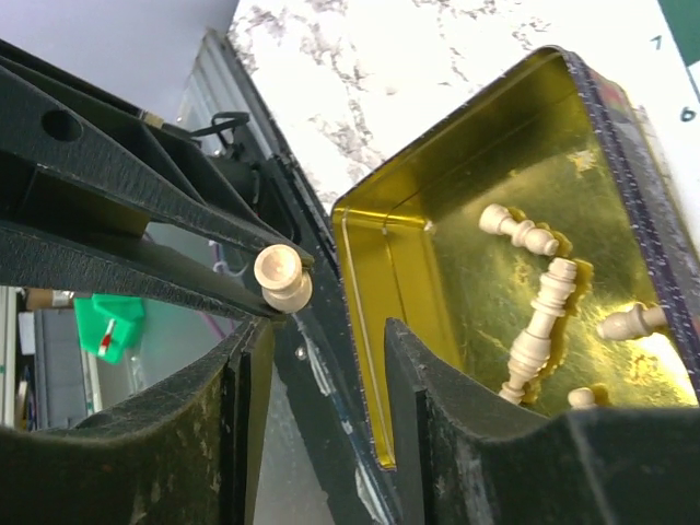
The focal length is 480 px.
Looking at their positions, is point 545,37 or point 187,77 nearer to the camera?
point 545,37

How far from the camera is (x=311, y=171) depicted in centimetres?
43.5

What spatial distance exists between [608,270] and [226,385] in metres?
0.196

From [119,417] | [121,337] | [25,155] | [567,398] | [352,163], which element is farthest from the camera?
[121,337]

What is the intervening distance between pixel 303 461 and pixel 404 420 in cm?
33.7

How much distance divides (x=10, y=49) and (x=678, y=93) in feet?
0.841

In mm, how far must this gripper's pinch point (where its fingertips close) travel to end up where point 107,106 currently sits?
103

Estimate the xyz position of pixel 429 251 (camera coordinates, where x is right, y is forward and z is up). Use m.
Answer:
(0.052, 0.312, 0.007)

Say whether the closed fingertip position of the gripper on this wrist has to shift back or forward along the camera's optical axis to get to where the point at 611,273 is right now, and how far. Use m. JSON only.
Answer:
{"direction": "forward", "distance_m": 0.074}

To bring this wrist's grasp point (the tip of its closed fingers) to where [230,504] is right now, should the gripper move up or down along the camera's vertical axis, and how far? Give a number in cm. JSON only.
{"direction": "down", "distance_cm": 3.1}

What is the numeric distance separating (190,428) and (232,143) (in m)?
0.511

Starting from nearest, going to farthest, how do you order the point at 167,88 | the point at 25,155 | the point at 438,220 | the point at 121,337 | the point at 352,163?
the point at 25,155 < the point at 438,220 < the point at 352,163 < the point at 167,88 < the point at 121,337

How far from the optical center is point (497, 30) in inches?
11.18

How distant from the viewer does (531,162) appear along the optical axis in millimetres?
258

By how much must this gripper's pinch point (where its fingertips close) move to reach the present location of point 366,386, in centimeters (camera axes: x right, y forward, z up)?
(1.7, 13.0, -5.3)

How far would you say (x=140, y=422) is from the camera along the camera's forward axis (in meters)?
0.067

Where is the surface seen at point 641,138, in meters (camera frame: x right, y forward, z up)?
(0.131, 0.214, 0.056)

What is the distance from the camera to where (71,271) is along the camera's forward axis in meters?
0.136

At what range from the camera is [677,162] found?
20.7cm

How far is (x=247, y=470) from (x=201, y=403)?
4.1 cm

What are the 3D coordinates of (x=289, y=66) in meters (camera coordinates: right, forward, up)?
(-0.061, 0.474, 0.197)

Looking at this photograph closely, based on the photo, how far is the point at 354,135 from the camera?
38.7 cm

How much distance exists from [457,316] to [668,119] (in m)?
0.147

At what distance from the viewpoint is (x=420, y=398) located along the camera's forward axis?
86 millimetres

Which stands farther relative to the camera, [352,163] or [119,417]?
[352,163]

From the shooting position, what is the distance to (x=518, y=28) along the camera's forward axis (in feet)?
0.895

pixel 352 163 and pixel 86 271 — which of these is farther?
pixel 352 163
